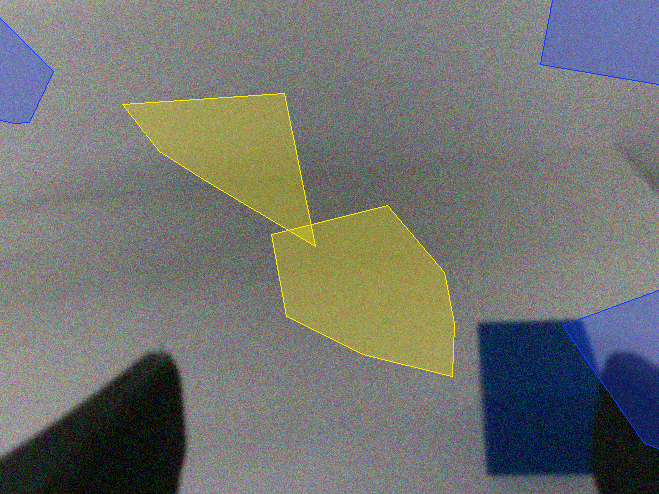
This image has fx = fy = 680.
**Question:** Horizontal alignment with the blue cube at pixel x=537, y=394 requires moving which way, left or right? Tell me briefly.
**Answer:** Right for the blue cube at pixel x=537, y=394.

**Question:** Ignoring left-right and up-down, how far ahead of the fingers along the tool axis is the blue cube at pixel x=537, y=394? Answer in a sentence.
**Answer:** That'd be 5.7in.

